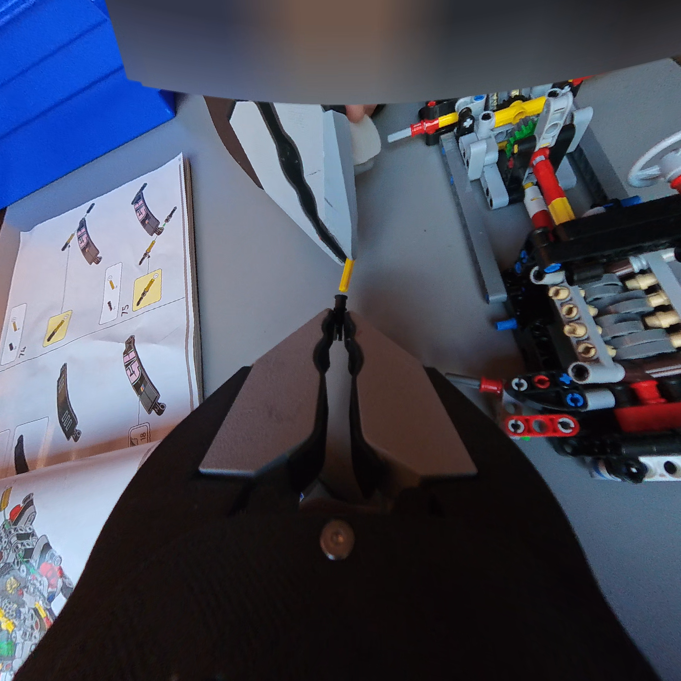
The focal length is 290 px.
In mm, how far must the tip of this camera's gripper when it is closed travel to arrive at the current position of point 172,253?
160

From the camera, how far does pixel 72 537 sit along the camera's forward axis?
0.424 ft

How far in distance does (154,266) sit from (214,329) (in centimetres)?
8.5

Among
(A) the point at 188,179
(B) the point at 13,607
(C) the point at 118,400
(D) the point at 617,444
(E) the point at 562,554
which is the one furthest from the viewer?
(A) the point at 188,179

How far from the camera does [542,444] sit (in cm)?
12.5

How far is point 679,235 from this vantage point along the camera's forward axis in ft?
0.300

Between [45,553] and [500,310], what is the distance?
0.246 metres

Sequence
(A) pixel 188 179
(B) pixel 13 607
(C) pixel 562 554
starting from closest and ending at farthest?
(C) pixel 562 554 < (B) pixel 13 607 < (A) pixel 188 179

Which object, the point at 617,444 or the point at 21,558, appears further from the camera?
the point at 21,558

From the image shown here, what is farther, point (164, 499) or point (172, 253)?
point (172, 253)

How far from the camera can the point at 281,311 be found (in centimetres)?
18.5

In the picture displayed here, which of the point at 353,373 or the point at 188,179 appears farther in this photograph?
the point at 188,179

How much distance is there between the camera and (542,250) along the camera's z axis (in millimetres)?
103

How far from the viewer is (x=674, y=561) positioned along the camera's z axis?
103mm

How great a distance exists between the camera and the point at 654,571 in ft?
0.341

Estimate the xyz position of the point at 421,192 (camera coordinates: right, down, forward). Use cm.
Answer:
(5.2, -9.6, 18.4)

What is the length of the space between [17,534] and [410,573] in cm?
19.4

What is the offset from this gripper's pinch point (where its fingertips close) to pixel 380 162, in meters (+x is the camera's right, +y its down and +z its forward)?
(0.028, -0.110, 0.049)

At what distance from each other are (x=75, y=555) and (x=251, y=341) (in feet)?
0.416

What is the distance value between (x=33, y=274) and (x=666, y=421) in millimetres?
443

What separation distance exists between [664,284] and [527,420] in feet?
0.224

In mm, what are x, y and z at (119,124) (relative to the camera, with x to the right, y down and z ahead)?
(-224, -219, 290)

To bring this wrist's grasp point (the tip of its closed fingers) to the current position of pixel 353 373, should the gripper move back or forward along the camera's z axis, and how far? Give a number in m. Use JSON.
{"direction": "back", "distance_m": 0.042}

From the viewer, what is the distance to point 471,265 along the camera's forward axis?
0.160m

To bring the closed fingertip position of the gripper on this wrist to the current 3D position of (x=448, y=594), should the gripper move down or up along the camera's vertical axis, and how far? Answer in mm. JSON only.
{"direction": "down", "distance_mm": 54}

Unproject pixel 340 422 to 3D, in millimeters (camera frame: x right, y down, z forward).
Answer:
(0, 44, 153)

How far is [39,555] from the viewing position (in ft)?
0.429
